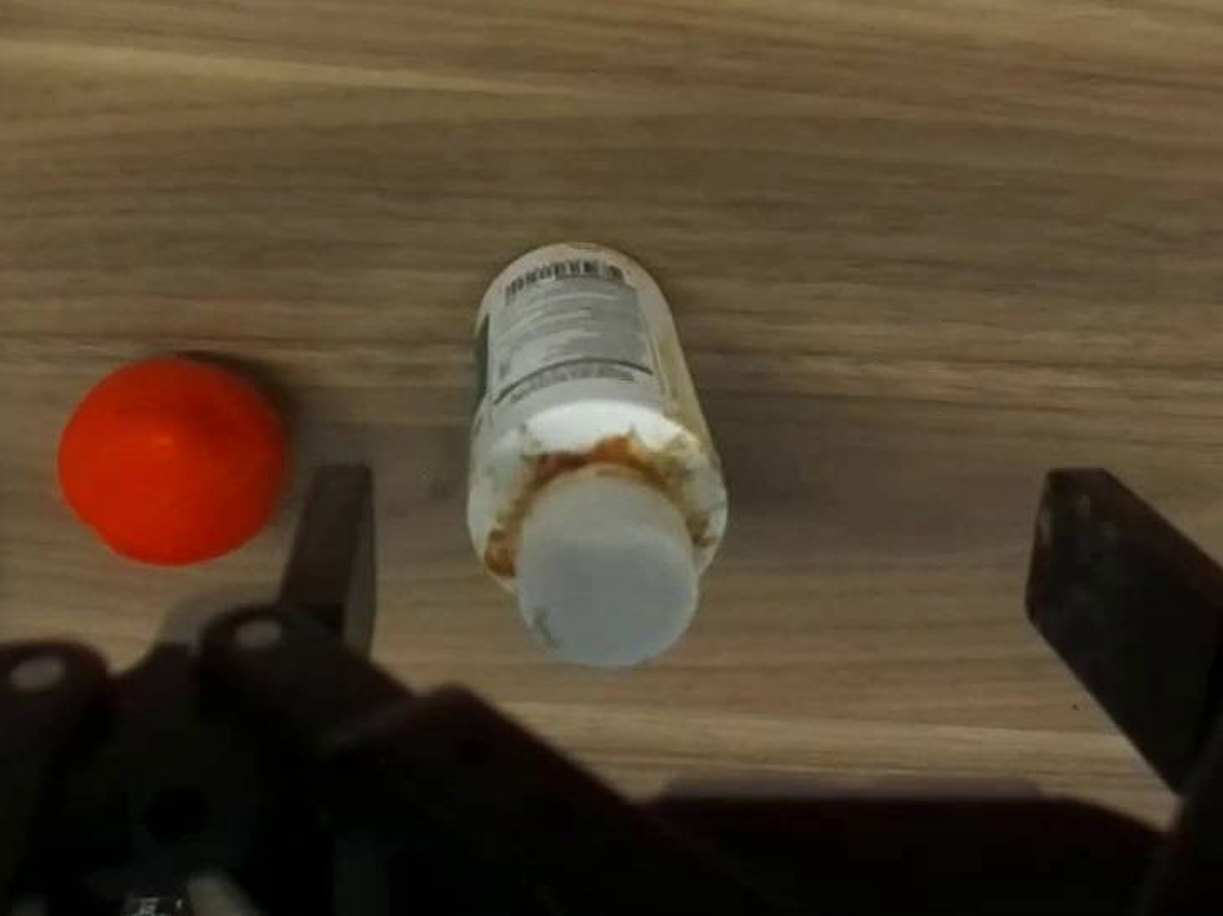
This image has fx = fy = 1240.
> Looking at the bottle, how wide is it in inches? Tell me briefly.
Looks like 1.6 in.
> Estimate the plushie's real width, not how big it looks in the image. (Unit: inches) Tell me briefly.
Looks like 1.8 in.
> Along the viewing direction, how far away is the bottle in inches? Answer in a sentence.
It's roughly 8.1 in from the lens.
